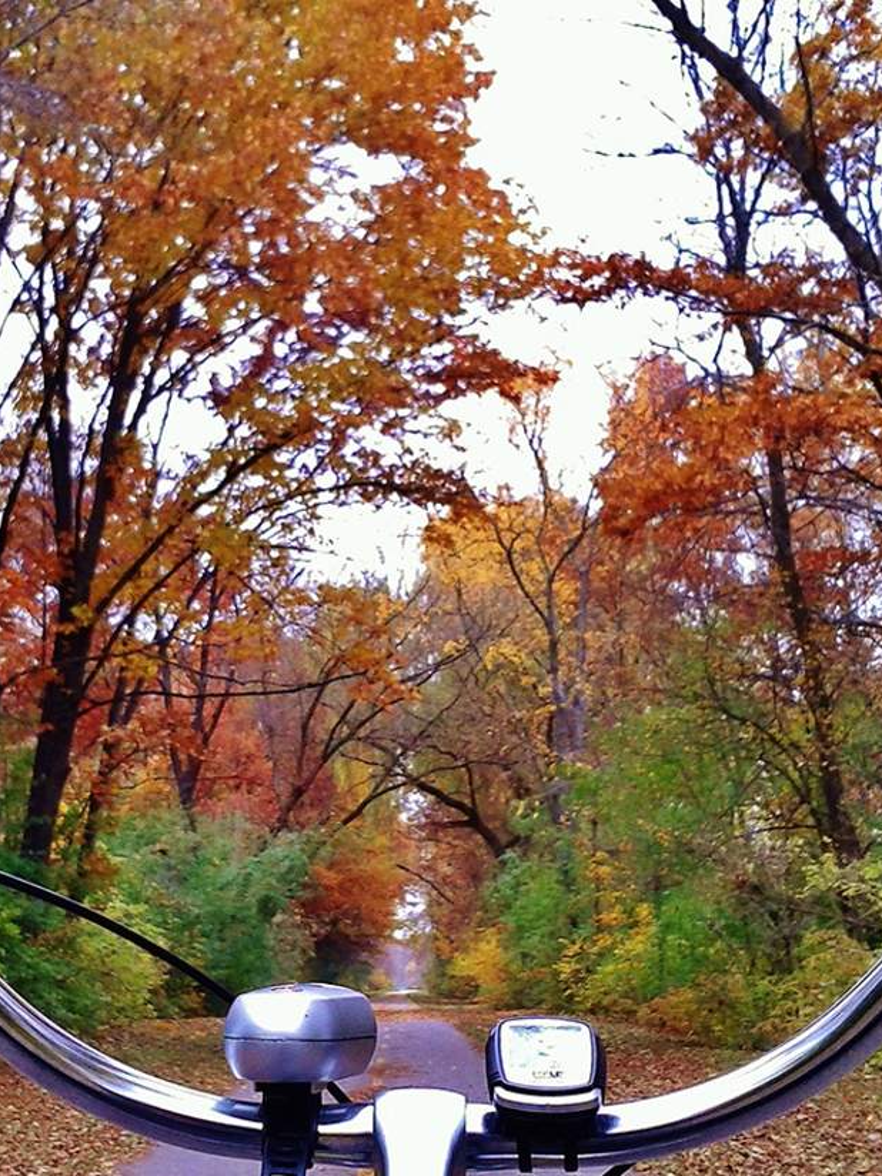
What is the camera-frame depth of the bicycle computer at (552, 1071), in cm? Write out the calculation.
Opposite edges: (485, 1065), (605, 1065)
Actual span across the view ≈ 4.1 cm
Apparent span = 605 - 485 = 120 px
Focal length ≈ 1460 px
Depth = focal length · actual span / apparent span = 1460 · 4.1 / 120 = 49.9 cm
